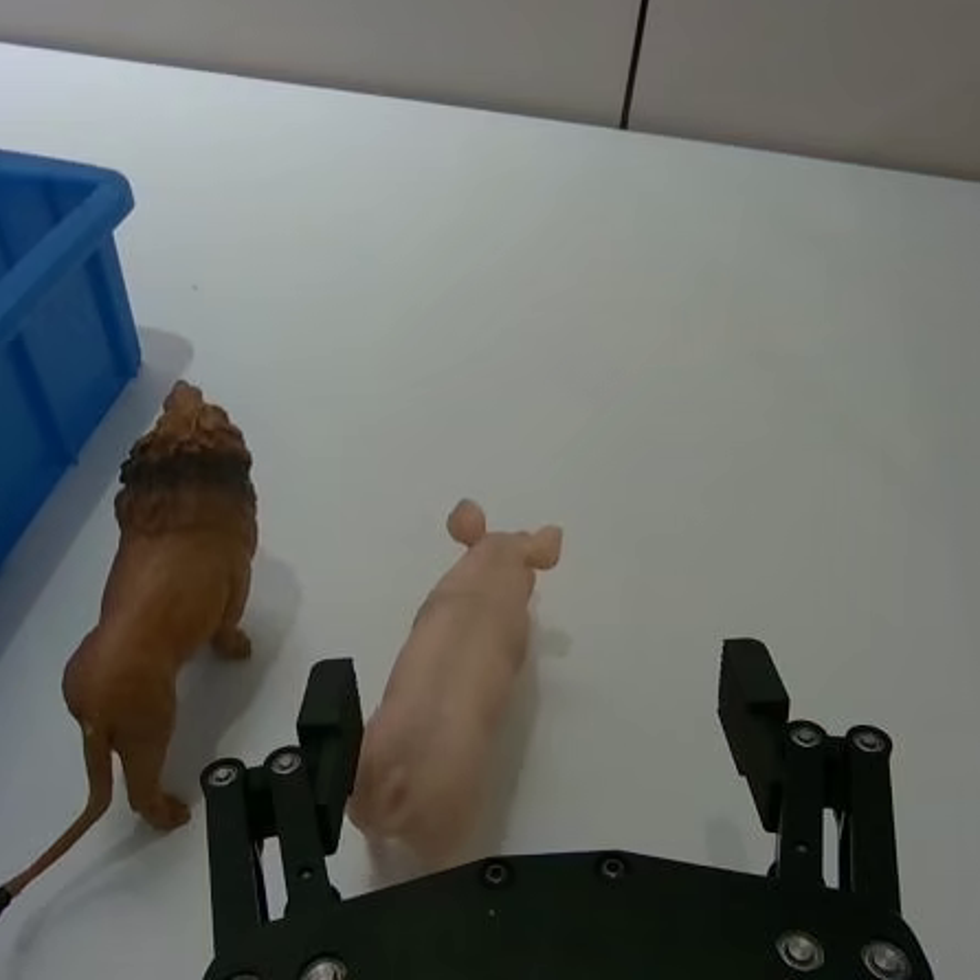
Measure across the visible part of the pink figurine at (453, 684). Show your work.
True span ≈ 2.8 cm
Edge pixels: (394, 666), (506, 701)
Apparent span = √((506 − 394)² + (701 − 666)²) = 117 px
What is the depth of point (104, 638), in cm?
18.8
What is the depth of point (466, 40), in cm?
49.2
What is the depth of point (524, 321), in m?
0.367
